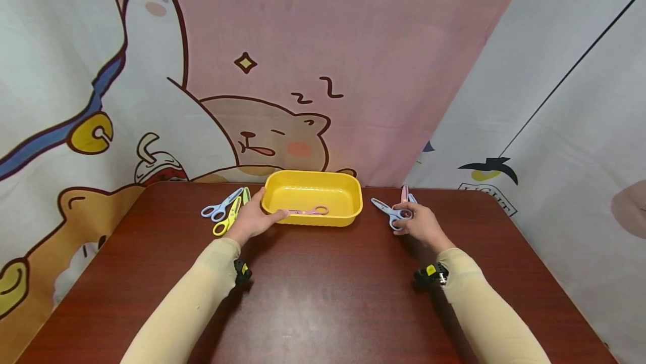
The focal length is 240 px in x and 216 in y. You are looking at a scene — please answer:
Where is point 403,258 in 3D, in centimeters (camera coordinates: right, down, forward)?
(20.0, 19.1, 54.6)

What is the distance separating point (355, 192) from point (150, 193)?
563 mm

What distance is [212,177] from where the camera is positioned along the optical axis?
696mm

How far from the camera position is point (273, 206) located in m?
0.62

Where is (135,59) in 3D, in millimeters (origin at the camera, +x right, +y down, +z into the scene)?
(-343, -260, 450)

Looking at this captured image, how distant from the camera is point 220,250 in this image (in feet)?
1.29

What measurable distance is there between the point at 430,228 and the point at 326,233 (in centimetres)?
23.3

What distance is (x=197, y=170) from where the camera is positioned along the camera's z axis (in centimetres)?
67.4

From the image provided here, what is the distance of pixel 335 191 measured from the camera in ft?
2.14

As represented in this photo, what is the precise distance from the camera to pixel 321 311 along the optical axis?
0.45 m

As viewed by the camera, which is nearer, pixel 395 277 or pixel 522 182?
pixel 395 277

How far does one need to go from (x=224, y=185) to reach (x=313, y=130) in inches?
13.36

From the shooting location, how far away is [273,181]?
0.63 metres

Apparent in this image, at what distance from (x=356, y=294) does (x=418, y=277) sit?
0.13 m

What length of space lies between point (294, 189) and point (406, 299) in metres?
0.38

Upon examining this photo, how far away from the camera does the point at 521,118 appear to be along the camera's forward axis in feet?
1.74

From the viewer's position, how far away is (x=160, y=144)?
0.63 meters

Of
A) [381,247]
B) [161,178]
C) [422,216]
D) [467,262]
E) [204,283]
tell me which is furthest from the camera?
[161,178]

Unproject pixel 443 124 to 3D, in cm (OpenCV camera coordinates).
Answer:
(29.0, -14.9, 54.1)

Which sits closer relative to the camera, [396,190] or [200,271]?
[200,271]

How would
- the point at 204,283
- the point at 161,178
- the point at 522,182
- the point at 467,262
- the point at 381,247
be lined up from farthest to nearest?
the point at 161,178 > the point at 522,182 > the point at 381,247 > the point at 467,262 > the point at 204,283

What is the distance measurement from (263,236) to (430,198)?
509 millimetres

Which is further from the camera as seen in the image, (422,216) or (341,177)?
(341,177)
